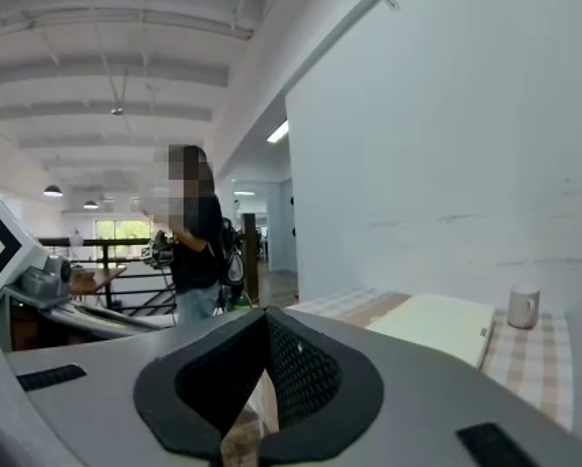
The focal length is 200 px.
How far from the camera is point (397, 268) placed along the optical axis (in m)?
0.81

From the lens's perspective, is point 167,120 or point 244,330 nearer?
point 244,330

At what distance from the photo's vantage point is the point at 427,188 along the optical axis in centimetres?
68.1

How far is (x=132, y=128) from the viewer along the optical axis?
3.52 meters

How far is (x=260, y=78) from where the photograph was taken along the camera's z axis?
169.2 centimetres

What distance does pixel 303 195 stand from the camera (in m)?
1.35

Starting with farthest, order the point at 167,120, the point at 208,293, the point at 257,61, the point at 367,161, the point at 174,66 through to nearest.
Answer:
1. the point at 167,120
2. the point at 174,66
3. the point at 257,61
4. the point at 208,293
5. the point at 367,161

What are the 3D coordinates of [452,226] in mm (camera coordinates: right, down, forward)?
(547, -10, 618)

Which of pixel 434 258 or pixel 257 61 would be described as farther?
pixel 257 61

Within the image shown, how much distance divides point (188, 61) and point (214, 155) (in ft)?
6.12

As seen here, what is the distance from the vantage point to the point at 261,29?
1588 millimetres

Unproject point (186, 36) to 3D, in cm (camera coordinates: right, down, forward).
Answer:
(-129.1, -256.0, 174.0)

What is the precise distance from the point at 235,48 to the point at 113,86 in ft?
6.06

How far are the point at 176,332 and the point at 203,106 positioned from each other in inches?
186.41

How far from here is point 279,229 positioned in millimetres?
5351

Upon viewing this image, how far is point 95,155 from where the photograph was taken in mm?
3878

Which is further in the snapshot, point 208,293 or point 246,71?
point 246,71

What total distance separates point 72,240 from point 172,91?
3098mm

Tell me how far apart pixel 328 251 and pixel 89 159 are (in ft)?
22.05

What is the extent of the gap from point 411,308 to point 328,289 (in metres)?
0.70

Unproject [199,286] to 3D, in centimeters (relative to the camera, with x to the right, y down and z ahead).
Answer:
(-48.2, 29.3, 102.2)

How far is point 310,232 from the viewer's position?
1.31m

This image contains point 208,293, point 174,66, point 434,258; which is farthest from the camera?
point 174,66
